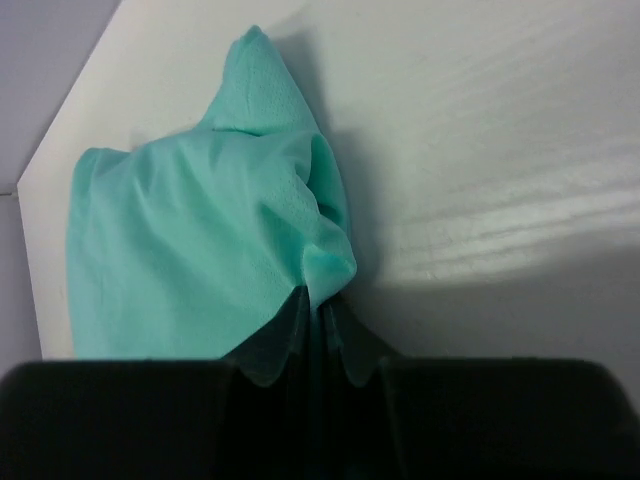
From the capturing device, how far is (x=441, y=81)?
108 mm

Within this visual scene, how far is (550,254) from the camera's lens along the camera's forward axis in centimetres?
9.3

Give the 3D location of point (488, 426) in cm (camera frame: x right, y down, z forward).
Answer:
(1.3, 1.4, 2.9)

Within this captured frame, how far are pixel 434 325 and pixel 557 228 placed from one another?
0.043 m

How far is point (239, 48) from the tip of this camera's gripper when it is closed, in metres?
0.098

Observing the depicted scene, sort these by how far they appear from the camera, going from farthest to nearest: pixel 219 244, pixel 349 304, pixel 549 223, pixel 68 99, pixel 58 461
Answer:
pixel 68 99 → pixel 219 244 → pixel 349 304 → pixel 549 223 → pixel 58 461

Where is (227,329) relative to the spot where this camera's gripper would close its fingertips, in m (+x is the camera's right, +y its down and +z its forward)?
(-0.036, 0.020, 0.019)

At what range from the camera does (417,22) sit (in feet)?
0.363

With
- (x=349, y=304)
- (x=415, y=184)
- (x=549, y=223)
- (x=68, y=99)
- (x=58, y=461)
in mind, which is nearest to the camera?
(x=58, y=461)

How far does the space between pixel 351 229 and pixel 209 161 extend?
0.074 metres

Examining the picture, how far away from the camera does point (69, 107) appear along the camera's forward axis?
1.166 feet

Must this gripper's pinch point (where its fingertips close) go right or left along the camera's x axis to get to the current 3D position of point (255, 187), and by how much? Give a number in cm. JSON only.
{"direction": "left", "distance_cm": 1.9}

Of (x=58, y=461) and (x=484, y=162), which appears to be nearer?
(x=58, y=461)

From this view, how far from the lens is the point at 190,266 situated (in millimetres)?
186

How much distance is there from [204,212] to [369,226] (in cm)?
8.2

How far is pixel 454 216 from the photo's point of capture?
109 millimetres

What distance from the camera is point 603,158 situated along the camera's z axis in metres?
0.084

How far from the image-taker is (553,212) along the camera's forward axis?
0.300 ft

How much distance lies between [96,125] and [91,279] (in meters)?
0.130

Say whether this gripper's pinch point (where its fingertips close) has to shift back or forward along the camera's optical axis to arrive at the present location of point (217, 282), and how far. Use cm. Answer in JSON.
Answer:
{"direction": "forward", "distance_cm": 2.3}

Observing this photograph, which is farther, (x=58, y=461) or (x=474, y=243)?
(x=474, y=243)

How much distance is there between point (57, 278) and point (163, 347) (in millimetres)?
345

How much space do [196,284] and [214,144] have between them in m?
0.064

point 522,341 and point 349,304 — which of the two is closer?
point 522,341

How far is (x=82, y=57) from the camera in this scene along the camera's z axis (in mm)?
326

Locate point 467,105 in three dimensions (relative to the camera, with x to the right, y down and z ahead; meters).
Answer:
(0.039, -0.035, 0.103)

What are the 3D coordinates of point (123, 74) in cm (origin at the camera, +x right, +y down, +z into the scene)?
(-12.9, -10.9, 25.9)
